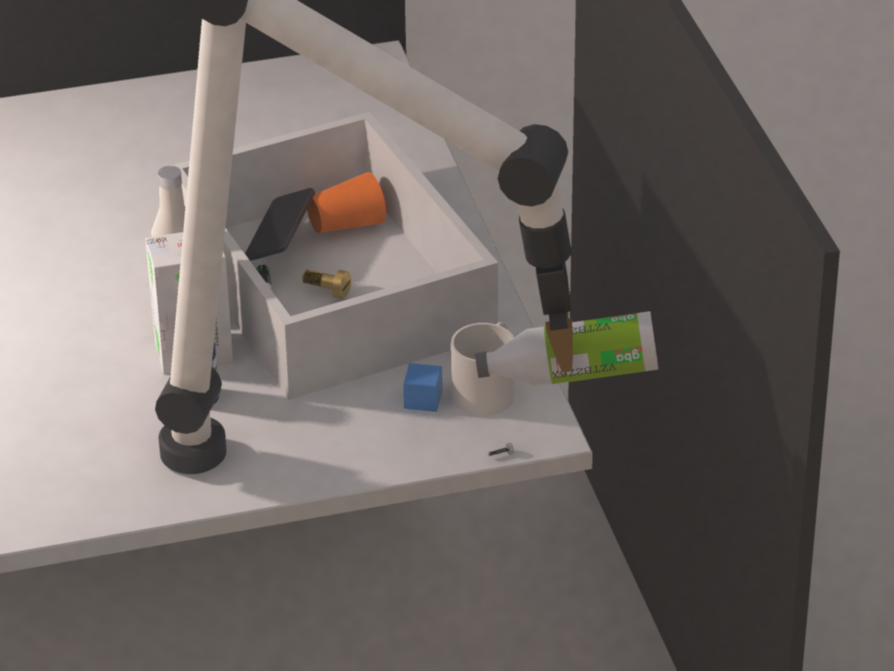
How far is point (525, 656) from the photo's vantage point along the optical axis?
4.516 m

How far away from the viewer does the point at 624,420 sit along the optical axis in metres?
4.553

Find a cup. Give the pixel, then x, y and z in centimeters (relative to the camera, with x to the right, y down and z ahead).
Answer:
(348,205), at (-13.5, -17.8, 391.7)

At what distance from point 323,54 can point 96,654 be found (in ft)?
5.482

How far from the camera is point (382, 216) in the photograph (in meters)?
3.941

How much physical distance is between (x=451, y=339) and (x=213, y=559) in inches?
47.39

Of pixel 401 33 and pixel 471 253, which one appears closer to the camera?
pixel 471 253

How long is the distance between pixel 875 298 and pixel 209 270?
2.160 meters

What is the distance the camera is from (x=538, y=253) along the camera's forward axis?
126.20 inches

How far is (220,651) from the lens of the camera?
453.2cm

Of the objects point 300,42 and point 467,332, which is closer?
point 300,42

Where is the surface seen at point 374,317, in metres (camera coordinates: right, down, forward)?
(-0.093, -0.022, 3.661)

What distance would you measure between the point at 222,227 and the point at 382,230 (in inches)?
25.18

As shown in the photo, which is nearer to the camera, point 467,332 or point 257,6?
point 257,6

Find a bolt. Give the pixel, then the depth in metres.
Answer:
(506, 449), 3.576 metres

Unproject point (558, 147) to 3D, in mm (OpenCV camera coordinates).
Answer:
(123, -207, 3149)

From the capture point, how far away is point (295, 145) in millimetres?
3947

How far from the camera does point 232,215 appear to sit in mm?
3966

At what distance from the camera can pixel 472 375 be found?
360.6 cm
